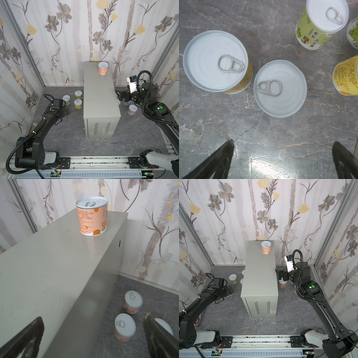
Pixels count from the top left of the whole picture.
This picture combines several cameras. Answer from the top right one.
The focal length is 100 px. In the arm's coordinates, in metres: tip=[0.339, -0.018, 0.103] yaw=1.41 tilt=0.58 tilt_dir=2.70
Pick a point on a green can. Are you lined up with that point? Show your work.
Green can: pixel (321, 20)
Where the gripper would land: (271, 121)
Error right in the picture ~ 0.074 m
Error up in the picture ~ 0.159 m
Picture right, in the arm's axes = (cos(yaw), sin(yaw)) = (cos(1.41), sin(1.41)) = (0.160, 0.987)
Picture up, in the arm's axes = (-sin(yaw), cos(yaw)) = (-0.987, 0.160)
Move = error right * picture right + error up * picture up = 0.074 * (0.160, 0.987) + 0.159 * (-0.987, 0.160) = (-0.145, 0.098) m
Target = tip + move = (0.339, -0.018) + (-0.145, 0.098) = (0.194, 0.080) m
Length of the move = sqrt((-0.145)**2 + 0.098**2) = 0.175 m
Lined up (within 0.02 m)? 0.175 >= 0.02, so no
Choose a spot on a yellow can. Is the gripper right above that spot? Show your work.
Yellow can: pixel (215, 62)
Where the gripper would land: (271, 121)
Error right in the picture ~ -0.079 m
Error up in the picture ~ 0.086 m
Picture right, in the arm's axes = (cos(yaw), sin(yaw)) = (cos(1.41), sin(1.41)) = (0.160, 0.987)
Picture up, in the arm's axes = (-sin(yaw), cos(yaw)) = (-0.987, 0.160)
Move = error right * picture right + error up * picture up = -0.079 * (0.160, 0.987) + 0.086 * (-0.987, 0.160) = (-0.098, -0.064) m
Target = tip + move = (0.339, -0.018) + (-0.098, -0.064) = (0.241, -0.082) m
Length of the move = sqrt((-0.098)**2 + (-0.064)**2) = 0.117 m
Lined up (within 0.02 m)? 0.117 >= 0.02, so no
